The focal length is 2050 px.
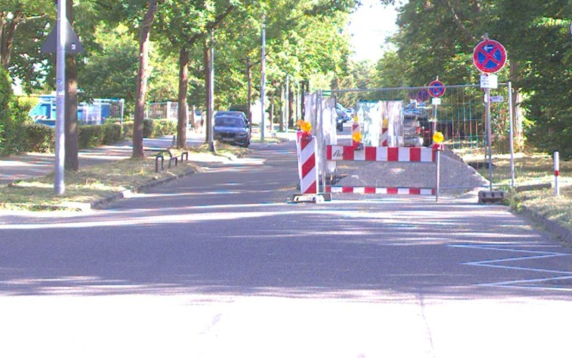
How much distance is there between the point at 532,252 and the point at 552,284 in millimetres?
4214

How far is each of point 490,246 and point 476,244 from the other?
0.51 m

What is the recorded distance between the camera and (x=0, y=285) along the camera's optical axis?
1875 cm

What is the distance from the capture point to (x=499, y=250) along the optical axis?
22.8m

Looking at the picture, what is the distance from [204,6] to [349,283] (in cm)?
4585

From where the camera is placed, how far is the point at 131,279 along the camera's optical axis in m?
19.2

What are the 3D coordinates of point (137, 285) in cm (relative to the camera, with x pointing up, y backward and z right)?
(-95, -1833, -132)

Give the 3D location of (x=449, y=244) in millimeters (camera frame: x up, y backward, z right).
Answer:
(-755, -23809, 1905)

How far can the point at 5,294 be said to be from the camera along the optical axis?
17.8 meters

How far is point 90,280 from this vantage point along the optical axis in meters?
19.2

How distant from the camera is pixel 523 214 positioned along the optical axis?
30.2 m

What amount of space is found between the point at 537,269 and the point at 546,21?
24288mm

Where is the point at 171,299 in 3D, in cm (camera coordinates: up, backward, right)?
(-98, -1703, -95)

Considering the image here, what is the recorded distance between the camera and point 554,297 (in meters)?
17.0

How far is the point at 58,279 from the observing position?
19.3 metres

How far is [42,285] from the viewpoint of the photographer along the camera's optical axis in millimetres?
18781
